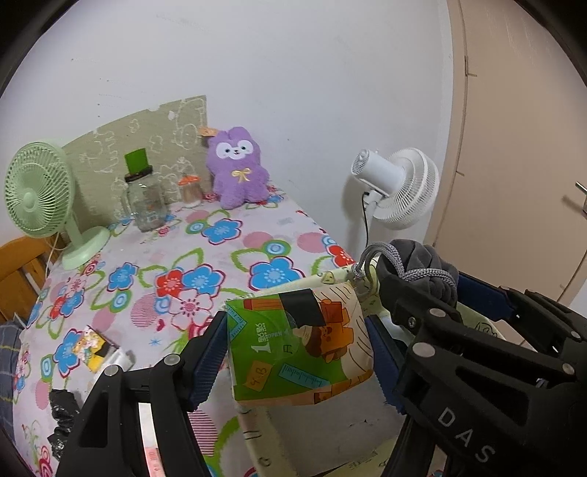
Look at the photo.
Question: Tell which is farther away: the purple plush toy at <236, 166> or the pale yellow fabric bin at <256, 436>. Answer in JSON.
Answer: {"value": "purple plush toy"}

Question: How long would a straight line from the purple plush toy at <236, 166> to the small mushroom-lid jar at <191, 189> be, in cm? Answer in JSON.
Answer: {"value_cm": 13.1}

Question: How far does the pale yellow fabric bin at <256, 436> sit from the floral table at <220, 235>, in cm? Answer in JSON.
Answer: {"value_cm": 37.8}

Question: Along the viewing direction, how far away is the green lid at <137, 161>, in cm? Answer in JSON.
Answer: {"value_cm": 36.3}

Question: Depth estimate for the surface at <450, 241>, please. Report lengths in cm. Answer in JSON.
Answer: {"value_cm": 99.1}

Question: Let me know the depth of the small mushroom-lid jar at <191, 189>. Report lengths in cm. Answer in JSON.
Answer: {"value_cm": 50.0}

